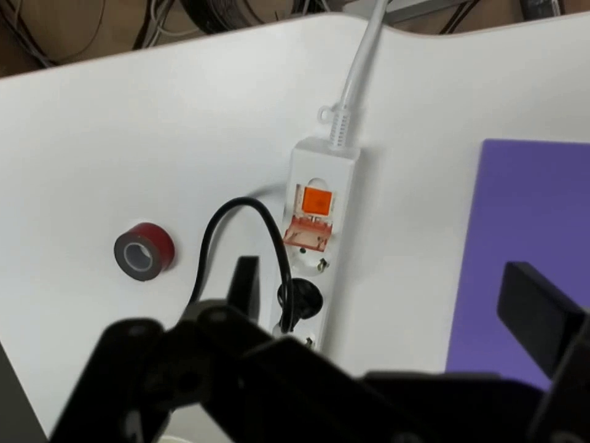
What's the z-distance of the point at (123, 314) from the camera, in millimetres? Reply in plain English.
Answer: The distance from the camera to the point at (123, 314) is 491 mm.
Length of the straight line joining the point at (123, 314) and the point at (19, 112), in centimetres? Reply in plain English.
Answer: distance from the point at (123, 314) to the point at (19, 112) is roughly 22.5 cm
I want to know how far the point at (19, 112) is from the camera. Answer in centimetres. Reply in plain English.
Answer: The point at (19, 112) sits 42.7 cm from the camera.
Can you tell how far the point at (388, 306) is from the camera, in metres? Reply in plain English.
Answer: The point at (388, 306) has a depth from the camera of 0.406 m.
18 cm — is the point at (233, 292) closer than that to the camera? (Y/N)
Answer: Y
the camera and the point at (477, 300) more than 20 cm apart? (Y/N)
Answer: Y
